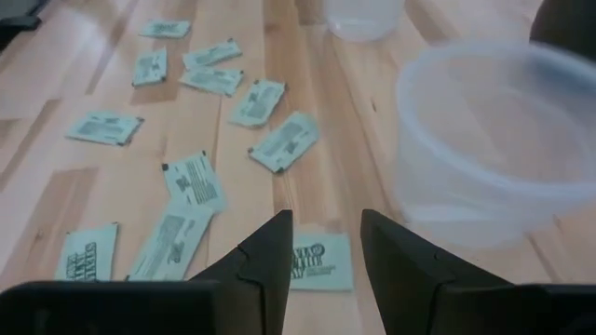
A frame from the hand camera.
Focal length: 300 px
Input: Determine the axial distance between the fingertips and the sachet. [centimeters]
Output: roughly 5.9 cm
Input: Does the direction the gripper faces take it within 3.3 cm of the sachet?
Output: no
